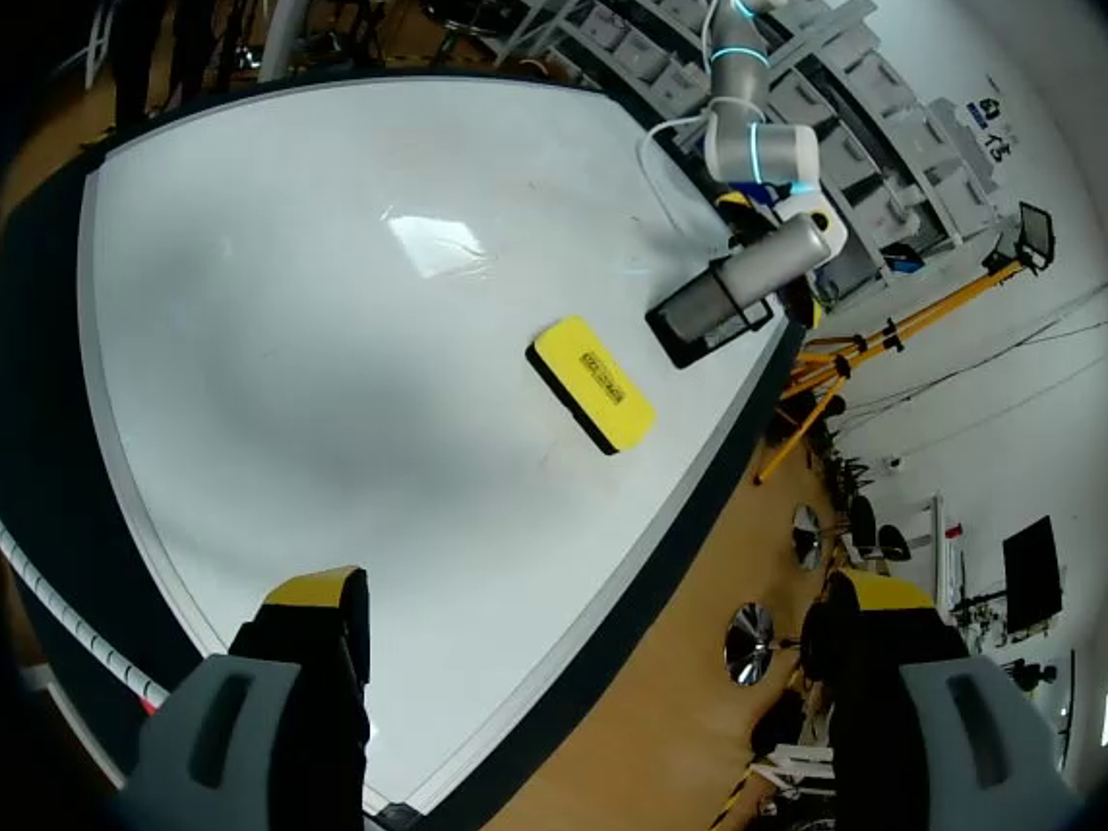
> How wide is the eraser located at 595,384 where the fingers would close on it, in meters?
0.054 meters
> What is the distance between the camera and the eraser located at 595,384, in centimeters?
31.2 centimeters
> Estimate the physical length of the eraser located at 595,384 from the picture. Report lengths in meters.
0.113 meters
